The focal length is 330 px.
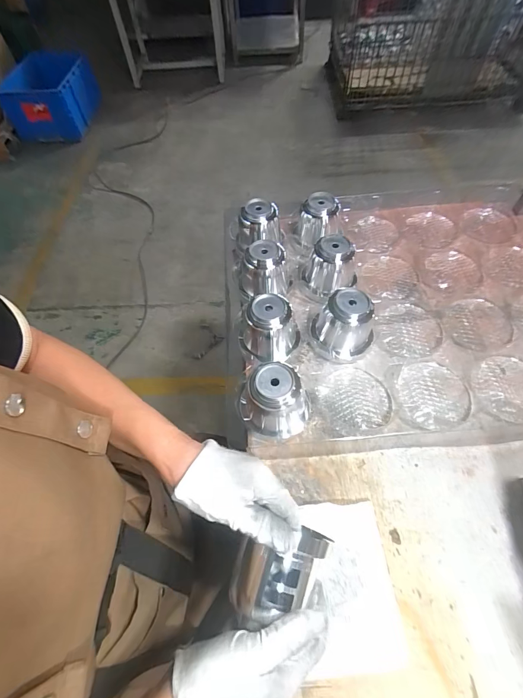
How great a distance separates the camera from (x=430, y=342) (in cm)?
49.4

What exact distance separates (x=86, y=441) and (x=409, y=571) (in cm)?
34.8

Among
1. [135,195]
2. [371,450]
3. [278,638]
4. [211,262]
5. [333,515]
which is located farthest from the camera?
[135,195]

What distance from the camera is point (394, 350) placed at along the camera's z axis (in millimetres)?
489

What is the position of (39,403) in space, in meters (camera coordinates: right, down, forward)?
(-0.155, 0.038, 0.231)

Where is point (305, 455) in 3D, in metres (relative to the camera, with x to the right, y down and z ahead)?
(0.055, 0.133, 0.416)

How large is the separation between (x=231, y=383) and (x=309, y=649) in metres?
1.020

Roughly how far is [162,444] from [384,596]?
0.277 m

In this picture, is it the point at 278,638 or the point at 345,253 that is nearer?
the point at 278,638

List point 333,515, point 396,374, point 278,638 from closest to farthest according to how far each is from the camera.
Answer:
point 278,638, point 333,515, point 396,374

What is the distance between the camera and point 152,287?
161.0 centimetres

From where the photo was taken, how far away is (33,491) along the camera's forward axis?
20.2 cm

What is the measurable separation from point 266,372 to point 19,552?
0.261m

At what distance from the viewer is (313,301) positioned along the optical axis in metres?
0.534

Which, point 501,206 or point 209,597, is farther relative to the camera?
point 501,206

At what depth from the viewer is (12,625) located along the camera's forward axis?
0.174 m

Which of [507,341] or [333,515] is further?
[507,341]

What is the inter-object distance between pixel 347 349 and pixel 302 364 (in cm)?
6.6

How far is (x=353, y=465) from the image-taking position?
1.336ft

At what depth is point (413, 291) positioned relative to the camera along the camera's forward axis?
0.546 m

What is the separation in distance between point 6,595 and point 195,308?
1321 millimetres

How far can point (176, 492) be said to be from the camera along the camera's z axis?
26.6 cm

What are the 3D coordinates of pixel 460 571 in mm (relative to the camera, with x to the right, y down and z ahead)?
(208, 232, 347)
